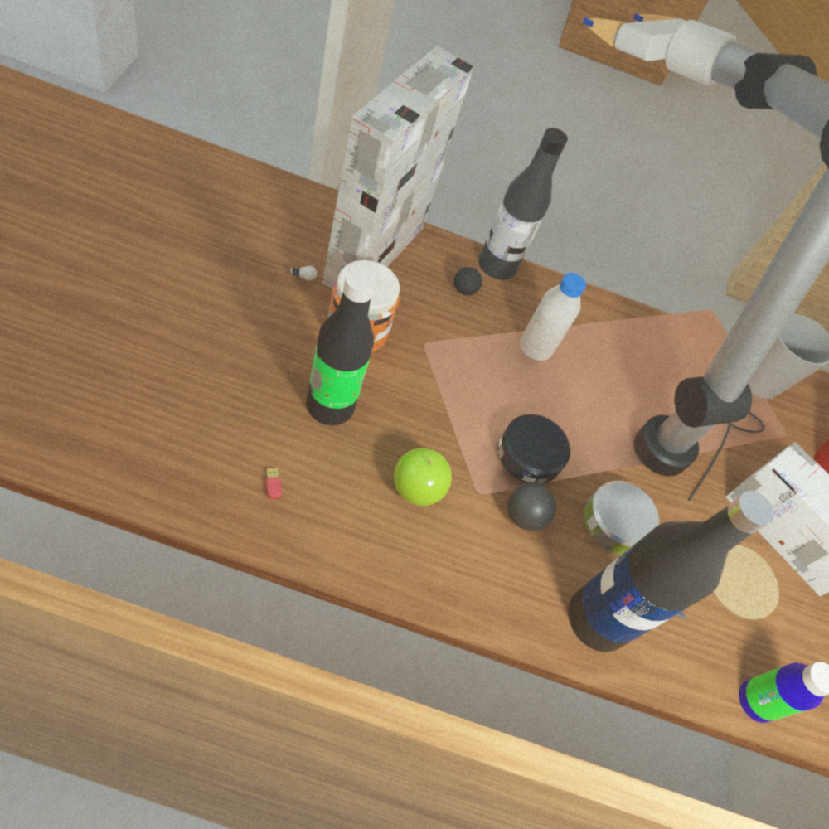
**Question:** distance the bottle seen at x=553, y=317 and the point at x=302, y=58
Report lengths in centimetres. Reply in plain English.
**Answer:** roughly 226.5 cm

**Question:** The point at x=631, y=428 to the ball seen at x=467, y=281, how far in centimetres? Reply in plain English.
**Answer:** Just about 29.6 cm.

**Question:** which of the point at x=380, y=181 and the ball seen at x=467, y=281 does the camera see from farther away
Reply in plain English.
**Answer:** The farther one is the ball seen at x=467, y=281.

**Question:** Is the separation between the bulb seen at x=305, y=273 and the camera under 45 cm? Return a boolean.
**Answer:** False

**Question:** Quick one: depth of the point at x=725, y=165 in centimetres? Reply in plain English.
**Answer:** 304.3 cm from the camera.

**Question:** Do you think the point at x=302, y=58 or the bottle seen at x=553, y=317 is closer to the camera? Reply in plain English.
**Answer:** The bottle seen at x=553, y=317 is the nearer one.

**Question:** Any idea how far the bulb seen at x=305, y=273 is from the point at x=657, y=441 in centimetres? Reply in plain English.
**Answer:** Looks like 50.8 cm.

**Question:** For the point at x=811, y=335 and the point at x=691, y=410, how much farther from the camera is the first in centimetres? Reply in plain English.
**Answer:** Just about 17.3 cm.

